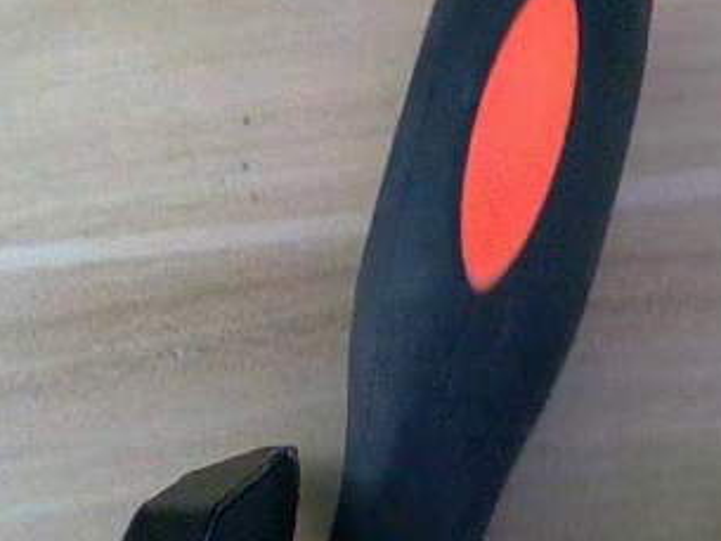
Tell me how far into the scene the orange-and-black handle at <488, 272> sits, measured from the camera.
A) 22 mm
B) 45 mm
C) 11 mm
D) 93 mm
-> D
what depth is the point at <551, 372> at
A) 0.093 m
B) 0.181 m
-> A
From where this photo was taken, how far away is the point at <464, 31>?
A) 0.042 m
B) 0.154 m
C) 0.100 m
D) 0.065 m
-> C
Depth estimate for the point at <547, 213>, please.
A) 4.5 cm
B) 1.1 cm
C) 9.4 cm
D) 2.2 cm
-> C
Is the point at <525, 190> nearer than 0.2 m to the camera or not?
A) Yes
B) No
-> A
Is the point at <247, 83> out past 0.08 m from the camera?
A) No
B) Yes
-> B
